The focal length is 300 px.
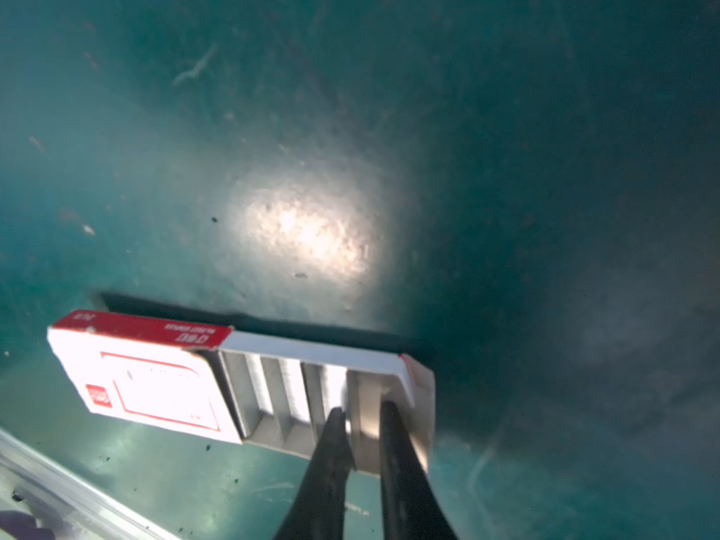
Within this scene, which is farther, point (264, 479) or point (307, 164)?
point (264, 479)

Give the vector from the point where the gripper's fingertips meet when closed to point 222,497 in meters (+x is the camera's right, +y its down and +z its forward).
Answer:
(-0.067, 0.062, 0.061)

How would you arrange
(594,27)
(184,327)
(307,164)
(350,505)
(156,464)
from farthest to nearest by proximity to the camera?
(156,464), (350,505), (184,327), (307,164), (594,27)

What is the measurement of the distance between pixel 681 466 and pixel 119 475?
0.839 ft

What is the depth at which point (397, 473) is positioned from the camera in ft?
0.224

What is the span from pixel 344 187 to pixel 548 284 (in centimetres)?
4.8

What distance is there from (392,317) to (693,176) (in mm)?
62

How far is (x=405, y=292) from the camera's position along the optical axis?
0.076m

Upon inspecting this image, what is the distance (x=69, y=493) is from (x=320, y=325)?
28.2cm

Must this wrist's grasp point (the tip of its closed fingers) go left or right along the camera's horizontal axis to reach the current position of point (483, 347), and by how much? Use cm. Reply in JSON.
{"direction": "right", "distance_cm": 3.3}

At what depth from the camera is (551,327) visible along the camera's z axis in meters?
0.069

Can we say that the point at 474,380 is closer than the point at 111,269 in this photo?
Yes

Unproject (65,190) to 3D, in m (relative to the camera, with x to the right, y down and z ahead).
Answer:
(-0.095, -0.024, 0.095)

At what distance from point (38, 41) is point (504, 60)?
11.3 centimetres

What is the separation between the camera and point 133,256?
99 mm

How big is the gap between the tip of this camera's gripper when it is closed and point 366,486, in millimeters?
38

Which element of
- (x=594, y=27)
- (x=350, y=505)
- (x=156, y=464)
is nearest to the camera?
(x=594, y=27)

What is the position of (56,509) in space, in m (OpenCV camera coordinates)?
(-0.240, 0.176, 0.252)

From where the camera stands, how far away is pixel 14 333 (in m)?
0.149

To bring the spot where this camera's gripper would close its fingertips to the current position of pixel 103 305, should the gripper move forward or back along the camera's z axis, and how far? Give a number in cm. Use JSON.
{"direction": "forward", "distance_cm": 1.8}

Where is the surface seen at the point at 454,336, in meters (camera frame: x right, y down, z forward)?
(0.024, 0.015, 0.078)

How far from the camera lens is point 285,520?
64mm

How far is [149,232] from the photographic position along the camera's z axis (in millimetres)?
92

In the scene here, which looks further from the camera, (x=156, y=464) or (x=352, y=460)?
(x=156, y=464)

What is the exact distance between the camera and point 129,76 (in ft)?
0.232

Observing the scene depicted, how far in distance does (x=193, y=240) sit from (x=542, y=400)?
0.103 metres

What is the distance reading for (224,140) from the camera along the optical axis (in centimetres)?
7.1
